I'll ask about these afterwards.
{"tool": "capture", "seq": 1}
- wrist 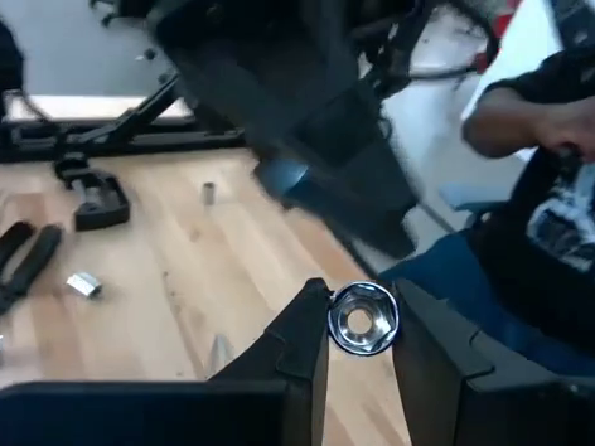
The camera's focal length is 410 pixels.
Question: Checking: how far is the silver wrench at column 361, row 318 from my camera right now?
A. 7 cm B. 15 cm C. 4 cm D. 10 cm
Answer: D.

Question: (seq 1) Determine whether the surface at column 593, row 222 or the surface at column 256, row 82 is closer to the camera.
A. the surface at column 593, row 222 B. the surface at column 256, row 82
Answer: B.

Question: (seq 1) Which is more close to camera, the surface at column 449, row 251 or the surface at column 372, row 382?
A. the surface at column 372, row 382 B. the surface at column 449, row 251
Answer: A.

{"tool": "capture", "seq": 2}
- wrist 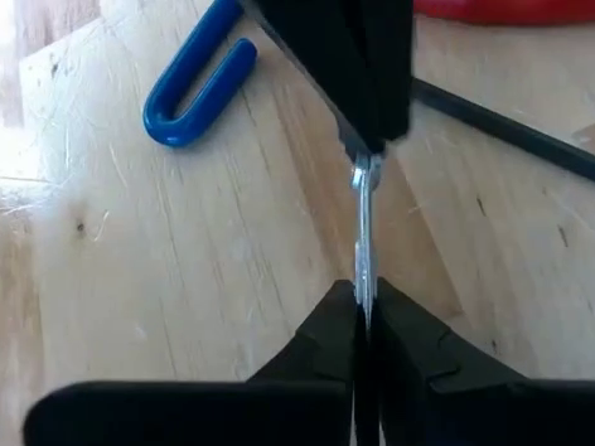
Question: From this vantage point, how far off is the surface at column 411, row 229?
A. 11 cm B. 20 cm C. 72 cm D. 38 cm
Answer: A.

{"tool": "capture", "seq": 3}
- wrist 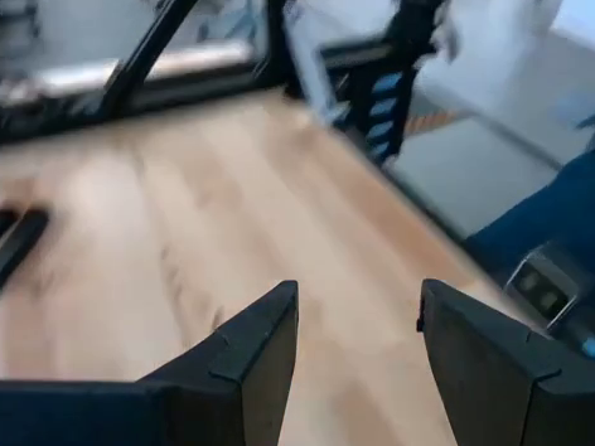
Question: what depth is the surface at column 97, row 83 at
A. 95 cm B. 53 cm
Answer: B.

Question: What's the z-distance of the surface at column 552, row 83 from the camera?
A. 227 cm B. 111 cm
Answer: A.

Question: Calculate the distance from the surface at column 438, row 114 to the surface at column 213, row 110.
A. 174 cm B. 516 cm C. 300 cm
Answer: A.

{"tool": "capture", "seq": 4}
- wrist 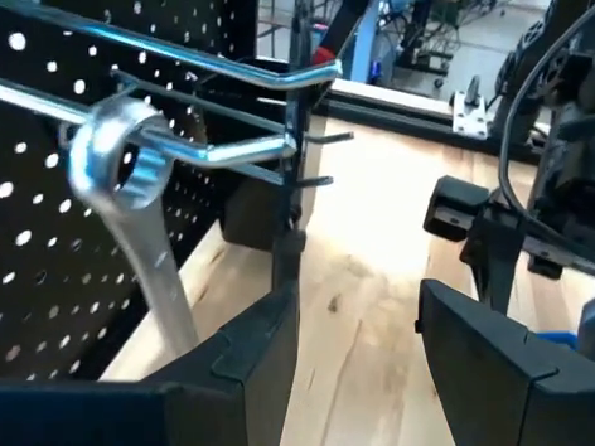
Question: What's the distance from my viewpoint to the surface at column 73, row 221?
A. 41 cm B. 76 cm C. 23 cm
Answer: C.

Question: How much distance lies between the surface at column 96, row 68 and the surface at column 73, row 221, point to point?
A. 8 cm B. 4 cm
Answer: A.

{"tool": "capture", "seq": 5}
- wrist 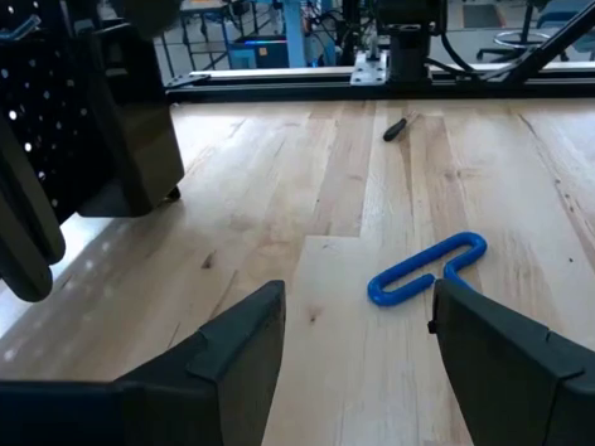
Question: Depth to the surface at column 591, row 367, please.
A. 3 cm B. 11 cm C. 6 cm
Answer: C.

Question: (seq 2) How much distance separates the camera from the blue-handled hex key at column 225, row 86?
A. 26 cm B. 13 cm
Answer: B.

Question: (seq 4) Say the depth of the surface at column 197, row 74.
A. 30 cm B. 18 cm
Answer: A.

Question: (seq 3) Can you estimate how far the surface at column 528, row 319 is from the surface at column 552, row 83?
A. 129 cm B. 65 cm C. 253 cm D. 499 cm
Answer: C.

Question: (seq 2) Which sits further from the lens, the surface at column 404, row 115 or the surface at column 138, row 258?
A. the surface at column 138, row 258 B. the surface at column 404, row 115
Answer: A.

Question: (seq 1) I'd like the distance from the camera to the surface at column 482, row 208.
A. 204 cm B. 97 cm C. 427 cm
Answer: B.

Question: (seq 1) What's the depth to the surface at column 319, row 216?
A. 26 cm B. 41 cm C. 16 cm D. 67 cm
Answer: C.

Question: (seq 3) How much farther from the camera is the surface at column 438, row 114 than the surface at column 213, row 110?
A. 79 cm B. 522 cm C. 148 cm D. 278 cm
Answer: C.

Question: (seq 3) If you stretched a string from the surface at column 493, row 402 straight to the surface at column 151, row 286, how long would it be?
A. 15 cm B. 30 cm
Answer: B.

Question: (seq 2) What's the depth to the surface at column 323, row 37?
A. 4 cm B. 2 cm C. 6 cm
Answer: C.

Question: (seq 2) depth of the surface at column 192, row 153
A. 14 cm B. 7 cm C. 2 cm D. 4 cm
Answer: A.

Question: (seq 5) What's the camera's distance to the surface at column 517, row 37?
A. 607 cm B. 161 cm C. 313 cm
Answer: C.

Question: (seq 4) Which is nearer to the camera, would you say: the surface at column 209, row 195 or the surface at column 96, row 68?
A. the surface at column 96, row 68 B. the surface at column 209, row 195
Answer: A.

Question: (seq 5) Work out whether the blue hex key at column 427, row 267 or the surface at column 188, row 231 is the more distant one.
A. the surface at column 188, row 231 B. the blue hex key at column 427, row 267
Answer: A.

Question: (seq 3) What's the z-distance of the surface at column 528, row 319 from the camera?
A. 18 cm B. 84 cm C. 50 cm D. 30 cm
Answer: D.

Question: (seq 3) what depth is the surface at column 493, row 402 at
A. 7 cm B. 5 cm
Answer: A.

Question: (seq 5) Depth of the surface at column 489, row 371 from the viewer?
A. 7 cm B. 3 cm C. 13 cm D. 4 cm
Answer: A.

